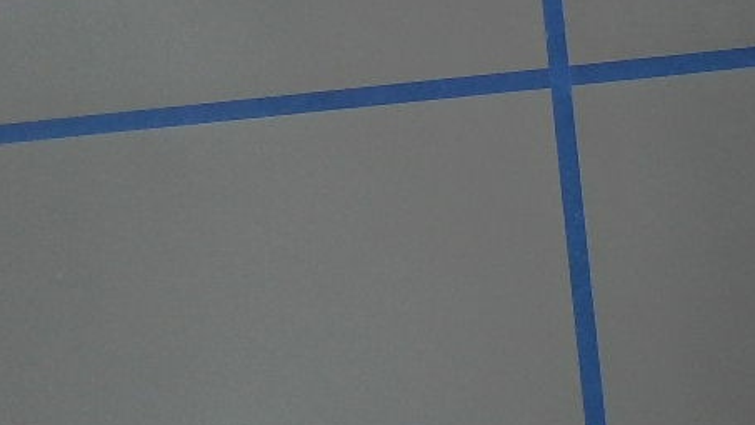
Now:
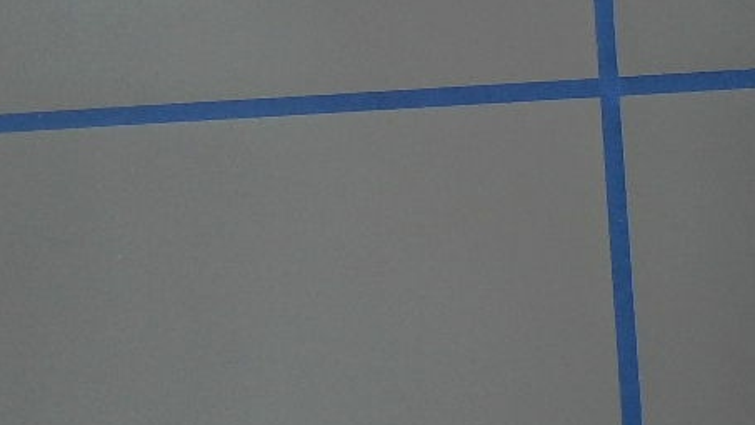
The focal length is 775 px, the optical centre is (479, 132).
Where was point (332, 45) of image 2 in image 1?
[270, 45]
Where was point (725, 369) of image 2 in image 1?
[690, 364]
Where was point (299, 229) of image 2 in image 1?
[244, 238]
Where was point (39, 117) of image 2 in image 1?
out of view
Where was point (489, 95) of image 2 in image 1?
[435, 91]
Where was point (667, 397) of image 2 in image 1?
[631, 396]
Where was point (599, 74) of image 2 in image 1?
[548, 63]
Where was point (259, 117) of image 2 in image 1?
[197, 124]
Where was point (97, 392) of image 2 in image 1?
[45, 415]
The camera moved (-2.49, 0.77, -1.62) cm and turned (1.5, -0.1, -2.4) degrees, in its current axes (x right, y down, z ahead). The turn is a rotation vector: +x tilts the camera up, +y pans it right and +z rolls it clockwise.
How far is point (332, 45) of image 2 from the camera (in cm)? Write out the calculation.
In image 1: (270, 45)
Lens distortion: small
Without the rotation = (270, 45) rotated by (-1.5, 0.1, 2.4) degrees = (275, 57)
Shift in x = 275 - 332 = -57 px
Pixels from centre = 275 - 479 = -204 px
Depth = (focal length * move right - pixels from centre * move ahead) / shift = (775 * (-2.49) - (-204) * (-1.62)) / (-57) = (-1929.75 - 330.48) / (-57) = -2260.23 / (-57) = 39.7 cm
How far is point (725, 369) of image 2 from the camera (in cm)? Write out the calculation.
In image 1: (690, 364)
Lens distortion: small
Without the rotation = (690, 364) rotated by (-1.5, 0.1, 2.4) degrees = (683, 395)
Shift in x = 683 - 725 = -42 px
Pixels from centre = 683 - 479 = 204 px
Depth = (focal length * move right - pixels from centre * move ahead) / shift = (775 * (-2.49) - 204 * (-1.62)) / (-42) = (-1929.75 - (-330.48)) / (-42) = -1599.27 / (-42) = 38.1 cm
